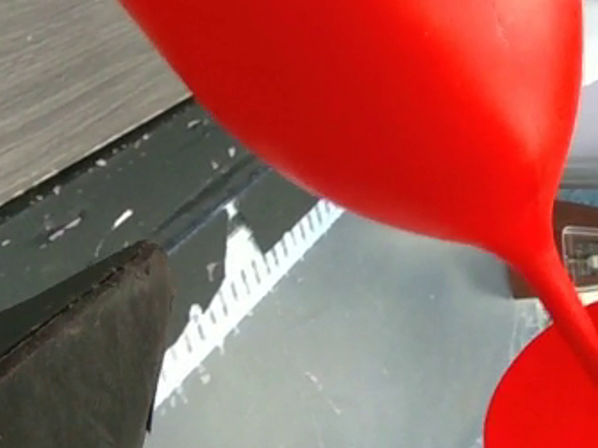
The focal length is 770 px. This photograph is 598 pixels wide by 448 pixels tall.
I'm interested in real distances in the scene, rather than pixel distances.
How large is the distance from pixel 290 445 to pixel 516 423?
350mm

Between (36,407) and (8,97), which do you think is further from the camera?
(8,97)

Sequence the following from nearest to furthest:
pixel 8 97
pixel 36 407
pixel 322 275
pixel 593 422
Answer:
pixel 36 407
pixel 593 422
pixel 8 97
pixel 322 275

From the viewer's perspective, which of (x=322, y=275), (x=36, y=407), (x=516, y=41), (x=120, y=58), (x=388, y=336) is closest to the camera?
(x=36, y=407)

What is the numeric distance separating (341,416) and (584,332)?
41.1 cm

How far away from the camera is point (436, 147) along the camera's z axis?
0.129 metres

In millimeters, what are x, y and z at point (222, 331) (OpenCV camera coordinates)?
(-41, 60, 455)

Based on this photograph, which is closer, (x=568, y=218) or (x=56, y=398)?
(x=56, y=398)

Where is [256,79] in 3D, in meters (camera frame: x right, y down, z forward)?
(-0.006, -0.023, 0.124)

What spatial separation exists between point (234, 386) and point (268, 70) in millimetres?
366

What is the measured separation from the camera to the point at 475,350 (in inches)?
30.82

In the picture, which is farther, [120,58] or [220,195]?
[220,195]

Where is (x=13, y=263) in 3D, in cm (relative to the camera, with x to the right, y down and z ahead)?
(-11.7, 1.6, 34.7)

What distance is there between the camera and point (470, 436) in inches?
30.47

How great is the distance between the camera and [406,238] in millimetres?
649

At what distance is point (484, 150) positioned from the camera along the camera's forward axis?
0.131 meters

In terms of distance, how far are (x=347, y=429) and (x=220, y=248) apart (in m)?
0.198

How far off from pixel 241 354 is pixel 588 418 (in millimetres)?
314

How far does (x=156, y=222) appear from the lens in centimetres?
41.3

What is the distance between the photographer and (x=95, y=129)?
0.378 metres

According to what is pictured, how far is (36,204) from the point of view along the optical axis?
13.98 inches

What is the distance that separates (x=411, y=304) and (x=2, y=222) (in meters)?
0.391

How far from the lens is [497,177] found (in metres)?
0.135
